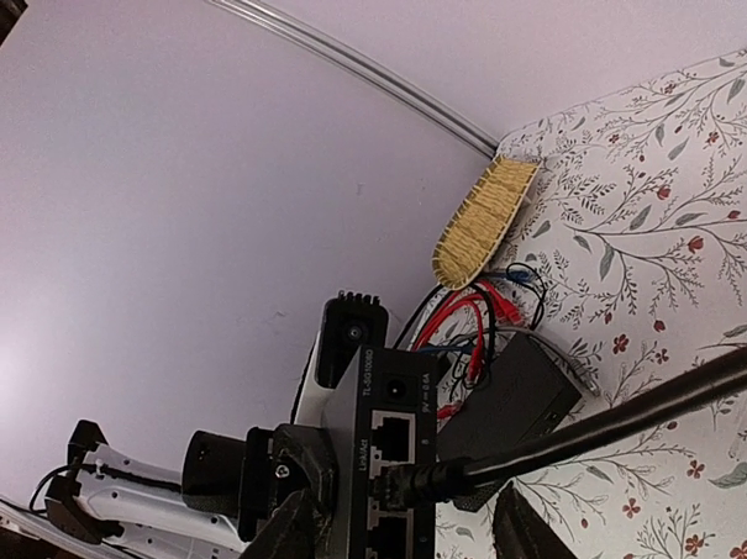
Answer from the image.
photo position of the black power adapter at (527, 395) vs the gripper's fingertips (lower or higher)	Higher
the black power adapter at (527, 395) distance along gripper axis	22.3 centimetres
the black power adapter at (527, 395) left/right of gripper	Right
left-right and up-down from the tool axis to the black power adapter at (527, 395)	11.6 centimetres right / 14.6 centimetres down
